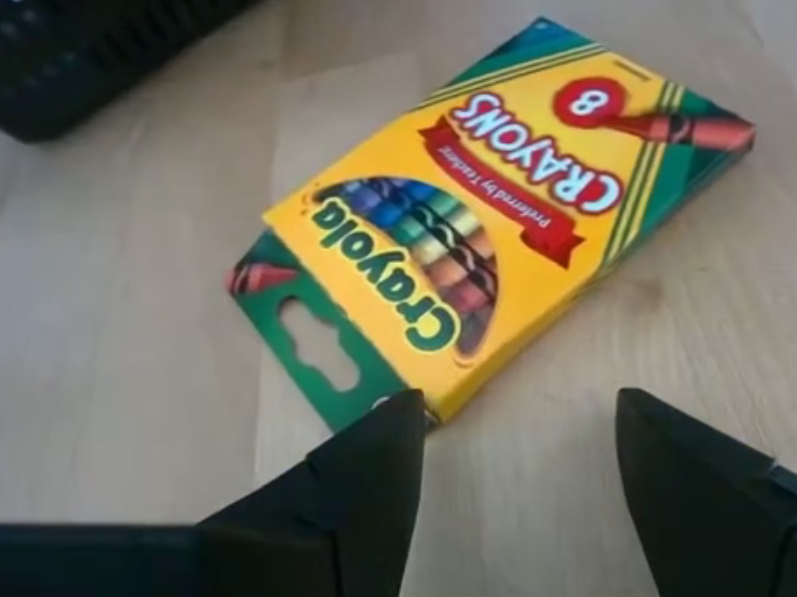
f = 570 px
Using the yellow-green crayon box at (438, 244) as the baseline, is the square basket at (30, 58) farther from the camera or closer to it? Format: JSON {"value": "farther"}
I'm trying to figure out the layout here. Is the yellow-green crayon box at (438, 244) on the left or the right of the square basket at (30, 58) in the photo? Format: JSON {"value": "right"}
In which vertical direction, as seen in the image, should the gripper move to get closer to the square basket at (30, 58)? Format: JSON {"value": "up"}
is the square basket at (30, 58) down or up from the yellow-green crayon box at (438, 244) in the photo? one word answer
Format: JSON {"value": "up"}
